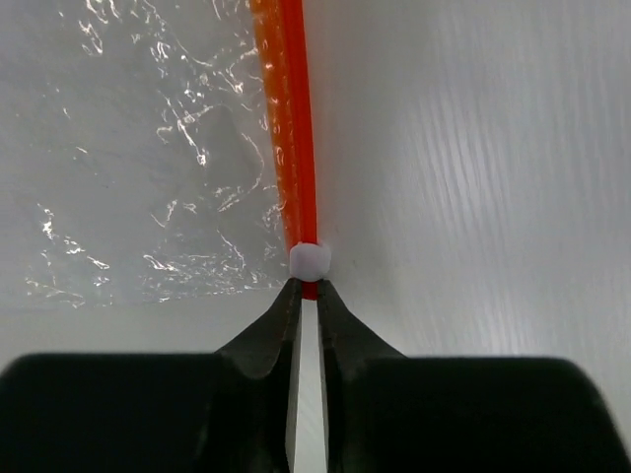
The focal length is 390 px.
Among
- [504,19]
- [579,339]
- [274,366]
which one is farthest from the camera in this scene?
[579,339]

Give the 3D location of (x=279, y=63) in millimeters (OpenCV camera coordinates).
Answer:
(-11, -52, 113)

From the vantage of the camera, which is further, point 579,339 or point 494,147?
point 579,339

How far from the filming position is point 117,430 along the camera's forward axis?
3.0 cm

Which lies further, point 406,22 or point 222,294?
point 222,294

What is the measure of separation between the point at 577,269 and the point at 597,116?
5.4 cm

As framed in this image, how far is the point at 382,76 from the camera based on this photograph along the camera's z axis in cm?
11.1

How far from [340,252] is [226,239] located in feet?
0.15

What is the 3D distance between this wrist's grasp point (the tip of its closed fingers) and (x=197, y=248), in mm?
48

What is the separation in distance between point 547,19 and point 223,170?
10.5 cm

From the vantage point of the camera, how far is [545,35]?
3.95 inches

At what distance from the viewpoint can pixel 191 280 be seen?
0.525 ft

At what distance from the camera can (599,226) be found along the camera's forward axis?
0.12 m

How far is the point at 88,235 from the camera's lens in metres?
0.15

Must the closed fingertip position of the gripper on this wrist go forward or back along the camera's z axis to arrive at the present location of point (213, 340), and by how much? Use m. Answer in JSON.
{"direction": "forward", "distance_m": 0.028}

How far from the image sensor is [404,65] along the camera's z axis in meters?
0.11

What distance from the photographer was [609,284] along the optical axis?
13.6cm

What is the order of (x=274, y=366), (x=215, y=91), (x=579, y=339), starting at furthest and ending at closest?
1. (x=579, y=339)
2. (x=215, y=91)
3. (x=274, y=366)

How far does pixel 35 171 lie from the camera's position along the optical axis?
5.62 inches

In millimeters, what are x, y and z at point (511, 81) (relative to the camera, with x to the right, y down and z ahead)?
(54, -45, 107)

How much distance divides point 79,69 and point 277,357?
0.11 m

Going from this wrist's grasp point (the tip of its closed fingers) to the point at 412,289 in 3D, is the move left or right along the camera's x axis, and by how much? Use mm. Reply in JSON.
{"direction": "right", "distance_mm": 38}

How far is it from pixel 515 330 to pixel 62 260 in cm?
18.9

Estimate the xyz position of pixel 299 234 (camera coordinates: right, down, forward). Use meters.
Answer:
(-0.006, -0.002, 0.139)

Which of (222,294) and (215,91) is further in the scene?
(222,294)

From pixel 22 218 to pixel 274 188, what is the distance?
0.11 meters

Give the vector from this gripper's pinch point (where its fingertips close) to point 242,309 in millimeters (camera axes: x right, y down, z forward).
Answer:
(-30, 11, 17)
